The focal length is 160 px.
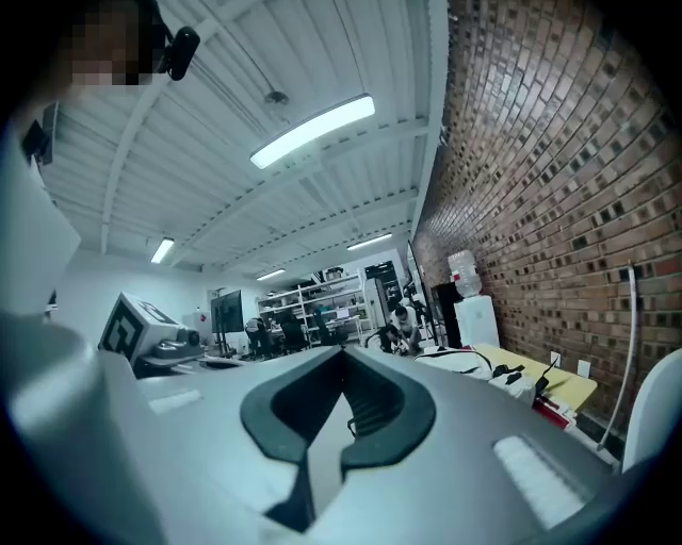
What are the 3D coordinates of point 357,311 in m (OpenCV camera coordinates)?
(0.325, 1.188, 4.360)

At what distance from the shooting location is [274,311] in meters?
4.705

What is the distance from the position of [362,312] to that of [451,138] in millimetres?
4135

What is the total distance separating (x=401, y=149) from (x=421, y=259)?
2.819 metres

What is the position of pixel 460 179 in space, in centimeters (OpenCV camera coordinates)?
(109.1, -84.8, 121.8)

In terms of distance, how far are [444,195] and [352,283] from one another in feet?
11.859

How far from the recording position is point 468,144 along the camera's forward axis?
88.9cm

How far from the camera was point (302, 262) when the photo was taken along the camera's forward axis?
15.846ft

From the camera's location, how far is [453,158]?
3.872ft

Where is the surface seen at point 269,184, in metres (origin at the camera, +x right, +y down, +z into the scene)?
(-1.009, -1.105, 1.859)

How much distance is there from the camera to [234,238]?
3.036 m

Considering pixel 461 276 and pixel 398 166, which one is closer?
pixel 461 276

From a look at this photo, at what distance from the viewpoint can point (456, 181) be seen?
4.272 ft

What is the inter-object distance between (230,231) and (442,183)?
11.886 feet

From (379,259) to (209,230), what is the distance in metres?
4.418

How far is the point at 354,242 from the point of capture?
14.895 ft

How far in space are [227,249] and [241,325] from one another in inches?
82.93

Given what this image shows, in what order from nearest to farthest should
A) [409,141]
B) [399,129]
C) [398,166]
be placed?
[399,129]
[409,141]
[398,166]

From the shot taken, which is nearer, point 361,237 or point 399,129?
point 399,129

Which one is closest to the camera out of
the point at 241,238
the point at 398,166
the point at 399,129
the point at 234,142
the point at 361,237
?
the point at 234,142

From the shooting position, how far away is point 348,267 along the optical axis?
5.239m

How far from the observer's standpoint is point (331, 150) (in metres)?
1.637

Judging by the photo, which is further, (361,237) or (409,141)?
(361,237)
